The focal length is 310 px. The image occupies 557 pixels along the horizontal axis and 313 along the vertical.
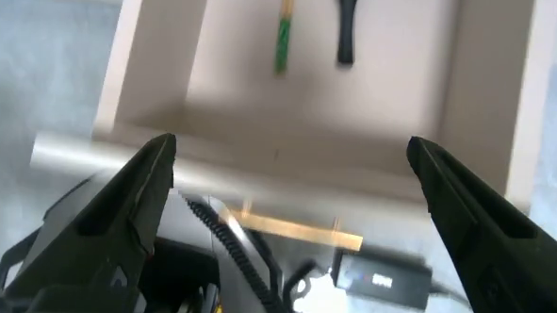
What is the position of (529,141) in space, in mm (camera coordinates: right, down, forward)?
(194, -11, 242)

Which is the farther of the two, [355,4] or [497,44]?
[355,4]

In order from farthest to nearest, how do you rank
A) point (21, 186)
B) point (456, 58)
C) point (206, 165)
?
point (21, 186)
point (456, 58)
point (206, 165)

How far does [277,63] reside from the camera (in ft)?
1.320

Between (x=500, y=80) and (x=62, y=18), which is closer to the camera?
(x=500, y=80)

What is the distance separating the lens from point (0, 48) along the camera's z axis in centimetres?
87.3

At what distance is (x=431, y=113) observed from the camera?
15.41 inches

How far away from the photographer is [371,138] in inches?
15.39

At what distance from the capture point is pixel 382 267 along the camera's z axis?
72.9 centimetres

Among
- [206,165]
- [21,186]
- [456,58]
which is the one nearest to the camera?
[206,165]

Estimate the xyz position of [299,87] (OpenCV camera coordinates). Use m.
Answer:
(0.027, -0.090, 0.401)

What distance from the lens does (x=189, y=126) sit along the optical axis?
1.324 feet

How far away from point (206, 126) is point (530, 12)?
0.345 metres

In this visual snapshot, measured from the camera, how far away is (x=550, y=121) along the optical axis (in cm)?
75.0

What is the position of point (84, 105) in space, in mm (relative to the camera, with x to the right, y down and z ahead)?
(-545, -144, 848)

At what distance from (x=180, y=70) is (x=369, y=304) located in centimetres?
69.2

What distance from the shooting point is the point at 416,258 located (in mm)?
750

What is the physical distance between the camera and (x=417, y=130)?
0.389m

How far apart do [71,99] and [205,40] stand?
0.661 metres

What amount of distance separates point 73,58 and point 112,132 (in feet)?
2.566

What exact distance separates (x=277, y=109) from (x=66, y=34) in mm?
816

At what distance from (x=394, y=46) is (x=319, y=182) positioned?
0.253 m

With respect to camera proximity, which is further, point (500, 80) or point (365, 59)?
point (365, 59)
